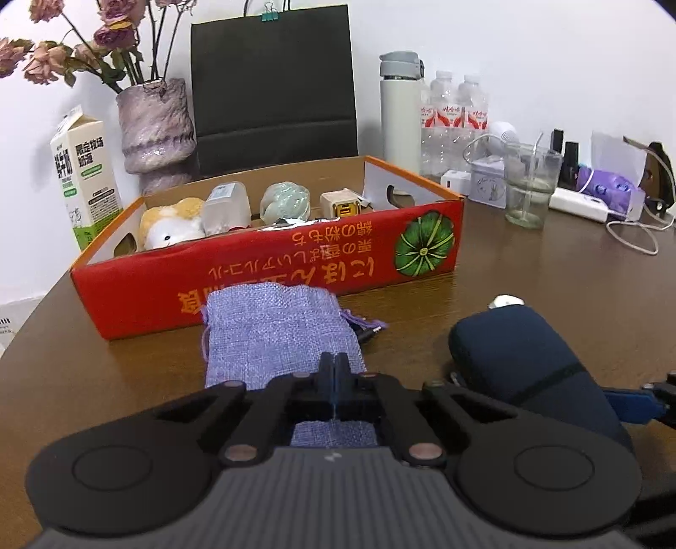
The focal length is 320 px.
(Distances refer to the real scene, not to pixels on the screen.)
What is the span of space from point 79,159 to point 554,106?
38.52 inches

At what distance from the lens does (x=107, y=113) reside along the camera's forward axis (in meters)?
0.428

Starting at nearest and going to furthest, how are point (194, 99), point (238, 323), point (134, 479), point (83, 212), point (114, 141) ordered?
point (134, 479) → point (238, 323) → point (83, 212) → point (194, 99) → point (114, 141)

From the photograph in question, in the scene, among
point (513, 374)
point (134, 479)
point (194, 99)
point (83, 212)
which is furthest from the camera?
point (194, 99)

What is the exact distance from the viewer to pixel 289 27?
35.2 centimetres

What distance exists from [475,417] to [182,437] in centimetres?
7.6

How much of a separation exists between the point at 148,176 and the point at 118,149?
0.409ft

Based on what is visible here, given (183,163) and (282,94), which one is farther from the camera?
(183,163)

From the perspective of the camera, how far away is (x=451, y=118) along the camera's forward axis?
513 mm

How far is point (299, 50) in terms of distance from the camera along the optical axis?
37.2 centimetres

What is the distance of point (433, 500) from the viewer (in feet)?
0.144

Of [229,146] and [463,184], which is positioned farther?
[463,184]

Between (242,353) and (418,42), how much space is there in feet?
2.042

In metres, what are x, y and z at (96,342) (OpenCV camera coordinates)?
(-0.207, 0.051, 0.213)

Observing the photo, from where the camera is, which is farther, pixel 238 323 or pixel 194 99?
pixel 194 99

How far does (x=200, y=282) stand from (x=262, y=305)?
0.170 ft

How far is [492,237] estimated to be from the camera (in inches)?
13.29

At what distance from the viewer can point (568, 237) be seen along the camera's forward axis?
0.338 metres

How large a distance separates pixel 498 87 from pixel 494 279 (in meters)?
0.545

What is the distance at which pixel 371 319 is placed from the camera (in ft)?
0.744

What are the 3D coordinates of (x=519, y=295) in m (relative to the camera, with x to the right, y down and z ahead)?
(0.158, 0.010, 0.239)

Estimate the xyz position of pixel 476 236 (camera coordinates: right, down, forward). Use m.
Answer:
(0.165, -0.055, 0.340)

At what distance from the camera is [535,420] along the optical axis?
62 millimetres
